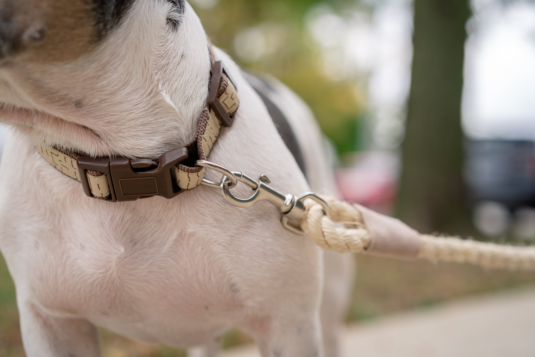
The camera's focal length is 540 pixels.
The distance from the spot at pixel 58,296 to the metal d-ring at pixel 219,170 is 12.5 cm.
By my estimate, the spot at pixel 222,132 is 33.1 cm from the camera.
By my estimate, the metal d-ring is 30.7 cm from the camera.
The camera is separated from the dog collar by 29.3 cm.
The spot at pixel 58,296 sits 32.4 cm from the camera.
Looking through the camera, the brown plastic buckle at pixel 136,175 is about 29.4 cm away.
